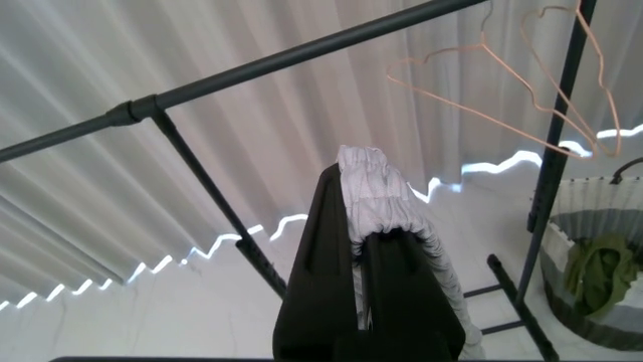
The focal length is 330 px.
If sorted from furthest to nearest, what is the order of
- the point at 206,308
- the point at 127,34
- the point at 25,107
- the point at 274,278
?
1. the point at 206,308
2. the point at 25,107
3. the point at 127,34
4. the point at 274,278

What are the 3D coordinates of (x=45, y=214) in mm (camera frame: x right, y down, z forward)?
(-1268, 145, 1473)

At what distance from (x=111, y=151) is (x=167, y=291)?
79.0 cm

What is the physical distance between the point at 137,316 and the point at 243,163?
0.982 meters

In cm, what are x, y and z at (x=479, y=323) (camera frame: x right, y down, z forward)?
(57.3, 50.9, 117.7)

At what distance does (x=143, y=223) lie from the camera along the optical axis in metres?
1.609

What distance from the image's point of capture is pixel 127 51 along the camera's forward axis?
106.0 cm

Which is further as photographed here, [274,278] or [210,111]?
[210,111]

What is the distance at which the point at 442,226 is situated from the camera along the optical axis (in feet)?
4.911

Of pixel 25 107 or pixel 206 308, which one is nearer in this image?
pixel 25 107

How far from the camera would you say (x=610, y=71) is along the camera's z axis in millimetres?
1281

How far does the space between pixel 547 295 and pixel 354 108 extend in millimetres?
981

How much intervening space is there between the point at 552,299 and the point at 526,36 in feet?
3.066

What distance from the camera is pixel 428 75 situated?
1254 mm

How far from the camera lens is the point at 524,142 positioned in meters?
1.541

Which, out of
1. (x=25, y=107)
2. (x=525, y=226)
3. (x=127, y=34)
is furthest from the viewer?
(x=525, y=226)

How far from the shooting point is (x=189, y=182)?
1513 millimetres

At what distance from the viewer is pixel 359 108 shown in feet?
4.390

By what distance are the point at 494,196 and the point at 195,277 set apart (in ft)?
5.082

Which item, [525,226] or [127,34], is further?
[525,226]

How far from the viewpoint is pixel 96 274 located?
70.62 inches

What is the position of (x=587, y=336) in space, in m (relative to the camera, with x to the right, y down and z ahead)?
(0.848, 0.490, 1.038)

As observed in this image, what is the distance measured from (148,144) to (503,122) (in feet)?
5.043
